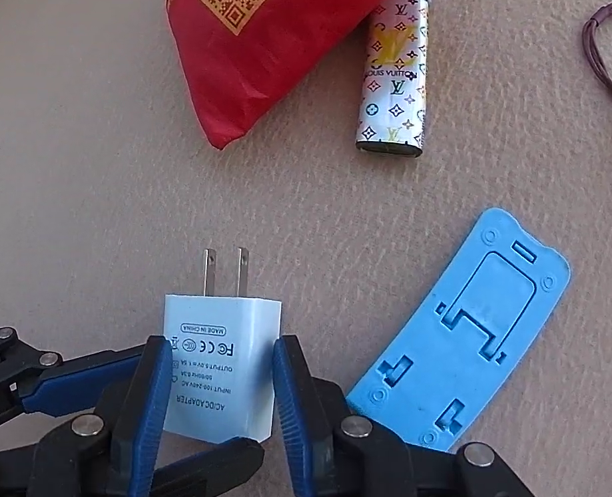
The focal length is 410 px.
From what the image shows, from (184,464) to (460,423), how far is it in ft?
0.26

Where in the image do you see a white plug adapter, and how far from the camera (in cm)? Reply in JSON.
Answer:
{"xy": [218, 366], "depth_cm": 11.7}

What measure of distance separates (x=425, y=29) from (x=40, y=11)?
0.28 meters

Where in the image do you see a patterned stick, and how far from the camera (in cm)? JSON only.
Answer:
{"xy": [396, 80], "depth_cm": 12.8}

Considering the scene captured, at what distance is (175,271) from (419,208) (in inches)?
3.68

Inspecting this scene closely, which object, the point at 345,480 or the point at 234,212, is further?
the point at 234,212

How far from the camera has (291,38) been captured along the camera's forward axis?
0.12m

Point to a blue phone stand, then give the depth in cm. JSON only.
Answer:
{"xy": [472, 333], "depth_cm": 11.5}

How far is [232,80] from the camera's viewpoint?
125 mm

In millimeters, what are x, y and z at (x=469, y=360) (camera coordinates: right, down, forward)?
(50, 33, 114)

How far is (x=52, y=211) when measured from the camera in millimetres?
182

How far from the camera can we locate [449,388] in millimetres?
113

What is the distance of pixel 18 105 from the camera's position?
0.689 ft

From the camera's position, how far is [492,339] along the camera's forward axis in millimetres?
113

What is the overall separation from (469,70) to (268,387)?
0.13 metres

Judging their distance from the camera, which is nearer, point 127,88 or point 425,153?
point 425,153

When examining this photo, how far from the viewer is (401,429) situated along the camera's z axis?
11.4cm

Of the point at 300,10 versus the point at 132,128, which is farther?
the point at 132,128

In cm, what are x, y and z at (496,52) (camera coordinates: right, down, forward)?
(7.5, -7.1, 13.0)

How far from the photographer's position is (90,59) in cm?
19.3
